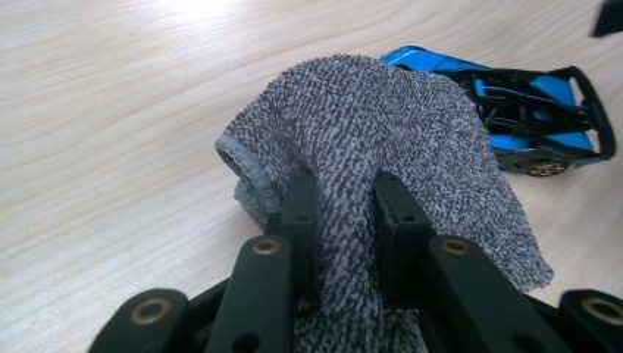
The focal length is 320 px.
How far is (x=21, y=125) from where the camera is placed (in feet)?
0.503

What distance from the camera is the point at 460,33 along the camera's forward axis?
24.8 cm

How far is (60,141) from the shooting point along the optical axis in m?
0.154

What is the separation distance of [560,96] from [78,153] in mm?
277

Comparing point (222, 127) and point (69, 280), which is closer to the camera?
point (69, 280)

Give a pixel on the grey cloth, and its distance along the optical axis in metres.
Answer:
(382,138), 0.089 metres

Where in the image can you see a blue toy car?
[529, 111]

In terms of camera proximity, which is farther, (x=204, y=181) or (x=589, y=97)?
(x=589, y=97)

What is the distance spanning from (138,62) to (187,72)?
2.7 centimetres

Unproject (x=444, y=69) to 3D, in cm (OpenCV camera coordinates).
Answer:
(8.1, -6.5, 19.4)

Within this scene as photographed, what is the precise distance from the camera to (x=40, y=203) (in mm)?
142

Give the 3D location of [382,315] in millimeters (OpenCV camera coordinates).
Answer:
(17, 32, 74)

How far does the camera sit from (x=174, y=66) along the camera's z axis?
0.602 feet

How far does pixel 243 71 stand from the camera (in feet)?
0.630

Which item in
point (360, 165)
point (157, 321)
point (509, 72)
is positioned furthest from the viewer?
point (509, 72)

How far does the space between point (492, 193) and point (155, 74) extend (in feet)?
0.582

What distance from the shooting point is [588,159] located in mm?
182

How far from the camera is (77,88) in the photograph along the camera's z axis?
6.56 inches

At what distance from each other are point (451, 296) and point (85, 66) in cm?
20.5

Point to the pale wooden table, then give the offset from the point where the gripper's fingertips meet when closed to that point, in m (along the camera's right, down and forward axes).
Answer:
[110, 111], offset (-0.114, -0.042, 0.052)
